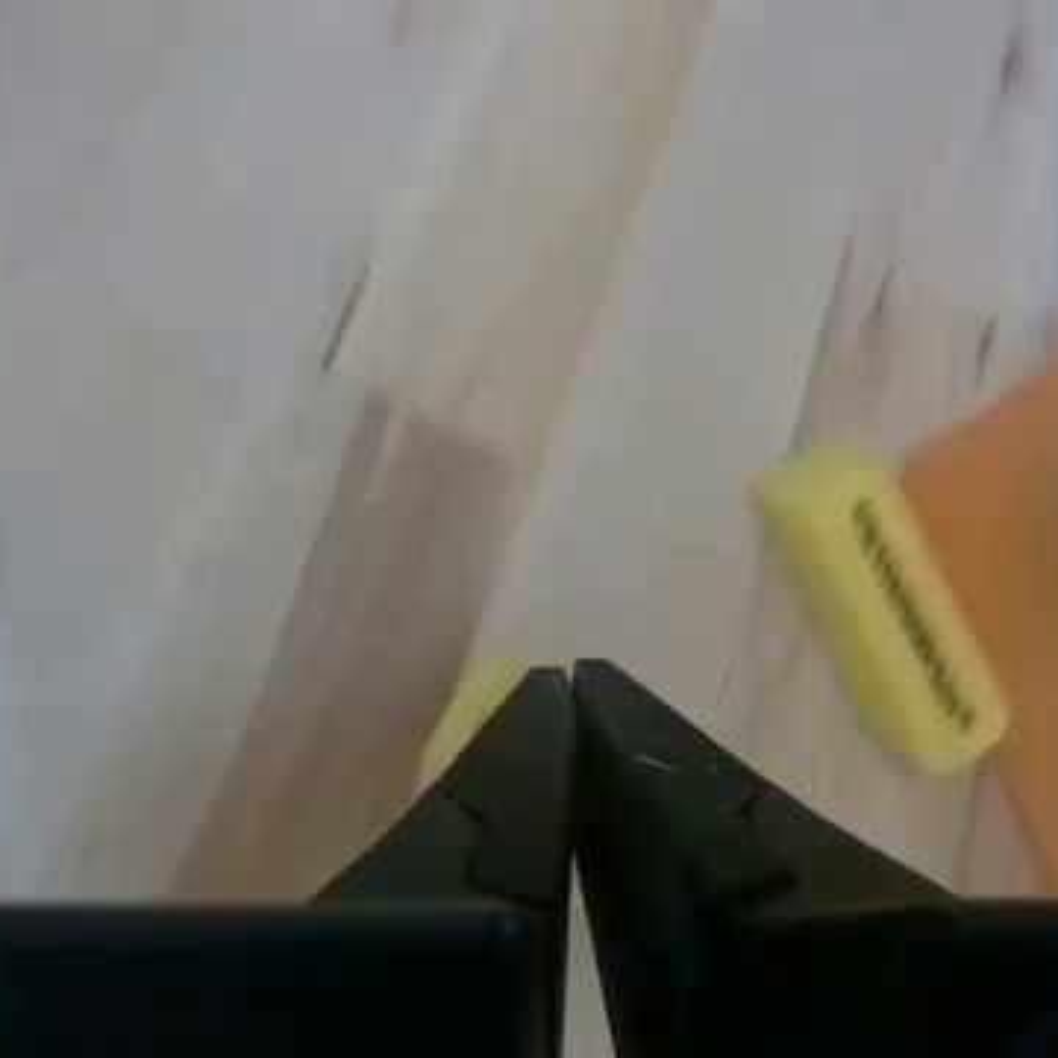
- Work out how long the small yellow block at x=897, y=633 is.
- approximately 60 millimetres
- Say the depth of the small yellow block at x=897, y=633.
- approximately 163 millimetres
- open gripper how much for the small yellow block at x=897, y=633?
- approximately 23 millimetres
